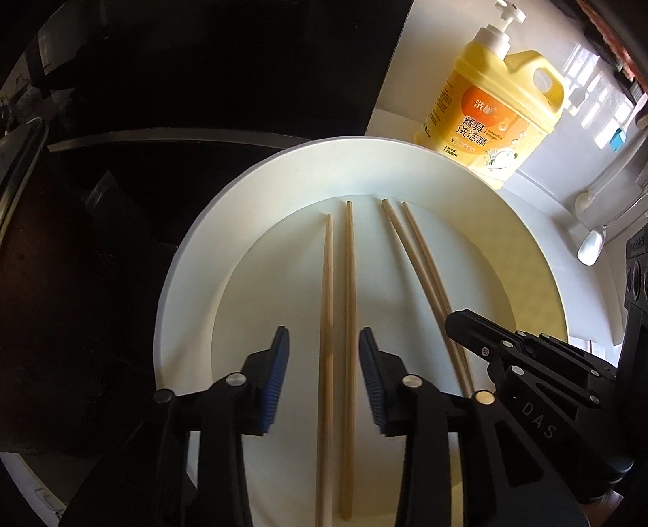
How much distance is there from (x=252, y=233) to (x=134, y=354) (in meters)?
0.110

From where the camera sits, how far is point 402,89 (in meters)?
0.242

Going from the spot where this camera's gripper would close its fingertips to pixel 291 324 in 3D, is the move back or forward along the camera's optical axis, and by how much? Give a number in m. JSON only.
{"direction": "forward", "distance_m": 0.024}

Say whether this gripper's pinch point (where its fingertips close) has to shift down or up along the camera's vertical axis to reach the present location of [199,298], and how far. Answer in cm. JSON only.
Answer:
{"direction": "up", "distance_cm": 2.0}

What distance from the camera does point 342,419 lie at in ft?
0.436

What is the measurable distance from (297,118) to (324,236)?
0.480 ft

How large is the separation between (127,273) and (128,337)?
0.136ft

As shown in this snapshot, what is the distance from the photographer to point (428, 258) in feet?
0.627

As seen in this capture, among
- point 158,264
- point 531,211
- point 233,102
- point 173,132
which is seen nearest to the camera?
point 158,264

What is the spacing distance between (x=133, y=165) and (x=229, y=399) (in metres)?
0.309

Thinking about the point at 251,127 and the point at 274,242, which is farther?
the point at 251,127

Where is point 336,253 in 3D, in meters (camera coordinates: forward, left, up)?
(0.179, -0.009, 0.013)

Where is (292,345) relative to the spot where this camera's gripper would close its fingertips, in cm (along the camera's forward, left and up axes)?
(1.8, 1.9, -1.1)

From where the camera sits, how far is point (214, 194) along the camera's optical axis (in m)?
0.216

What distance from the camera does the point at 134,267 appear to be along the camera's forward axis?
123mm

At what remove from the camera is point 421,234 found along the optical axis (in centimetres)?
19.9

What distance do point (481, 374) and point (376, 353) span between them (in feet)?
0.442

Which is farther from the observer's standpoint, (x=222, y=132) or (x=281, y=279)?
(x=222, y=132)

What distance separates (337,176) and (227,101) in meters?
0.163

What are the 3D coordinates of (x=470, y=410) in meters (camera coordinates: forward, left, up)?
(0.061, -0.048, -0.045)

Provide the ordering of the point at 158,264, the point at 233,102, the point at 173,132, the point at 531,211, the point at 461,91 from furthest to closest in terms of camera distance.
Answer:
the point at 531,211, the point at 173,132, the point at 233,102, the point at 461,91, the point at 158,264

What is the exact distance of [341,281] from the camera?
171 millimetres

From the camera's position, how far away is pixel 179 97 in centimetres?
19.8

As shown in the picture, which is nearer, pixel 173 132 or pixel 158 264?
pixel 158 264

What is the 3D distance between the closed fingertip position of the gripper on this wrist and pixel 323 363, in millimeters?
28

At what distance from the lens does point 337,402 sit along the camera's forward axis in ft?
0.449

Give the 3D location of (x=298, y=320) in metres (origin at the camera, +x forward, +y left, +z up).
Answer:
(0.156, 0.016, -0.032)
